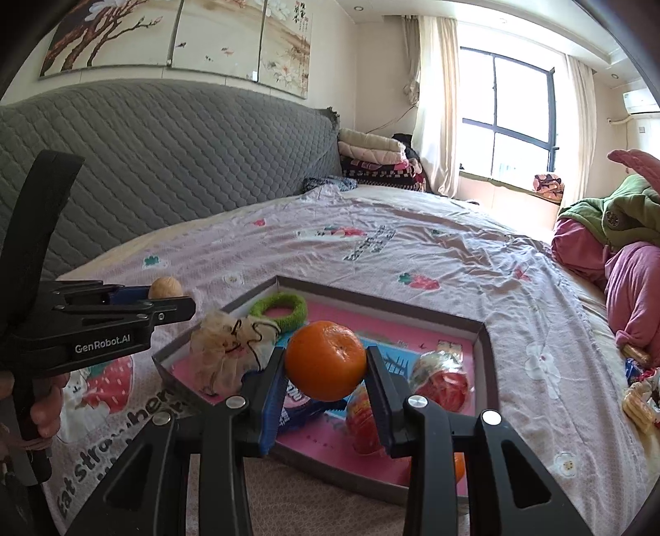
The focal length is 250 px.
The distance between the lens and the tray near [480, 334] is 268 mm.
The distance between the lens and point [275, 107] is 1047 mm.
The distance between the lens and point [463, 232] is 656 mm.
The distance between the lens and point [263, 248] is 521 mm.
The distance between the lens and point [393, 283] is 424 mm.
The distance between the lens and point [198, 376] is 199 mm.
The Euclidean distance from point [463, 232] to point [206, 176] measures 888 mm.
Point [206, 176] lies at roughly 792 mm from the camera.
